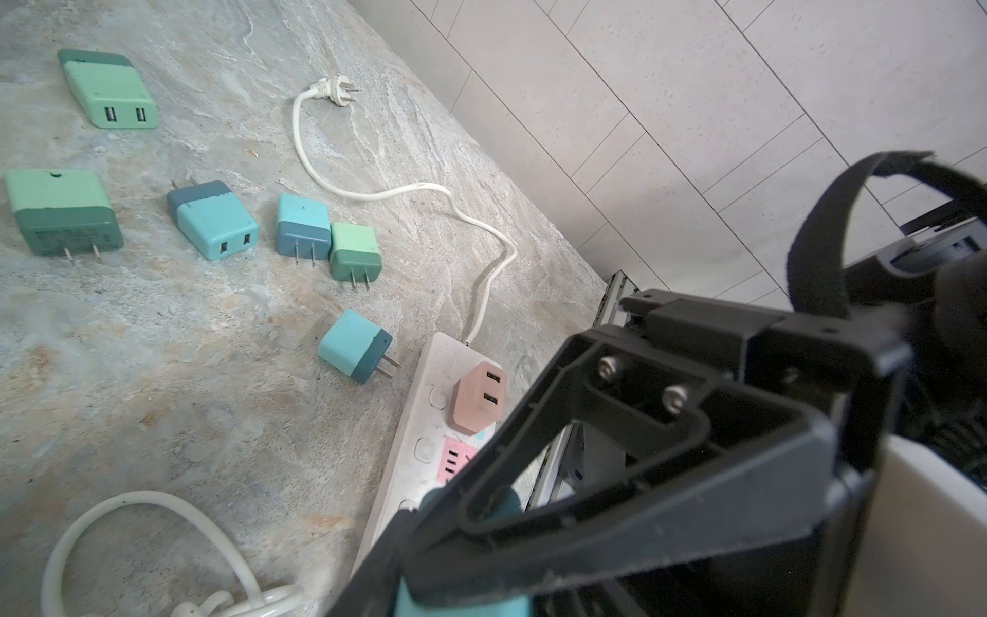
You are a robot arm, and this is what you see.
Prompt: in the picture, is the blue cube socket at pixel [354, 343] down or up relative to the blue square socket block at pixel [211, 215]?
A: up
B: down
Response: B

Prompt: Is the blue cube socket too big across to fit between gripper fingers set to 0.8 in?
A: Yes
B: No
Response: A

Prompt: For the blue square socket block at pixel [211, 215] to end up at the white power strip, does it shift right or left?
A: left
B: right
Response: B

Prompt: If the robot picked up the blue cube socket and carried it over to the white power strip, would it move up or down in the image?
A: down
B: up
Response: A

